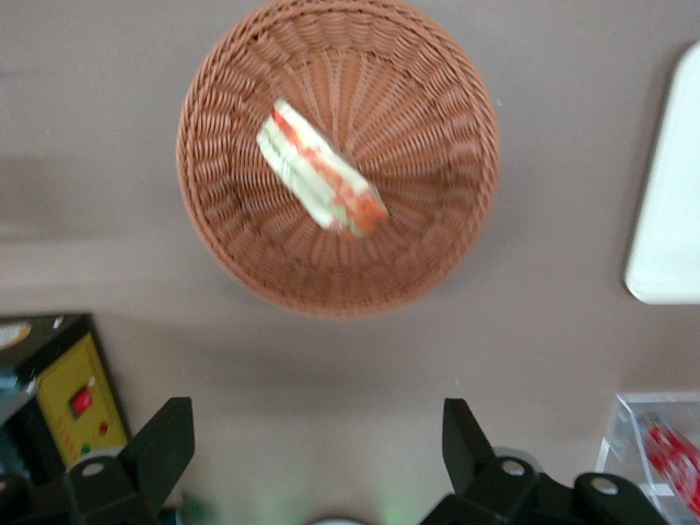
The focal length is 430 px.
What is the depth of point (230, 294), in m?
0.50
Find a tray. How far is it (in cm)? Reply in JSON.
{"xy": [667, 218], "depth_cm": 44.6}
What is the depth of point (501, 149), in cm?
42.7
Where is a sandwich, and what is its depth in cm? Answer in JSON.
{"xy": [323, 171], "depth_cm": 33.9}
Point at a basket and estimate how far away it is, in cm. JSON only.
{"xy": [436, 230], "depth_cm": 43.6}
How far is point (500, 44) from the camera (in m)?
0.39
